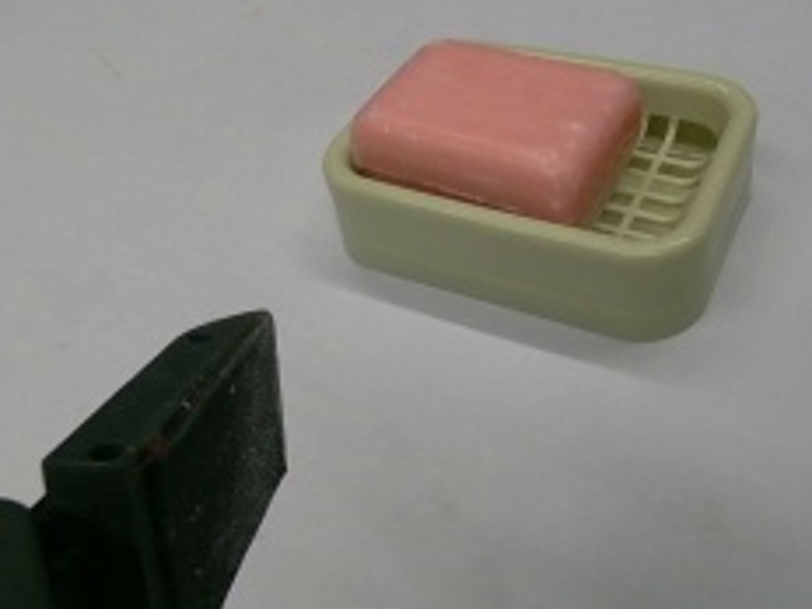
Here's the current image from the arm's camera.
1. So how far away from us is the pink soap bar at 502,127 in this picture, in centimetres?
21.6 centimetres
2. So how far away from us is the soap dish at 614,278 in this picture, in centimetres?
20.2 centimetres
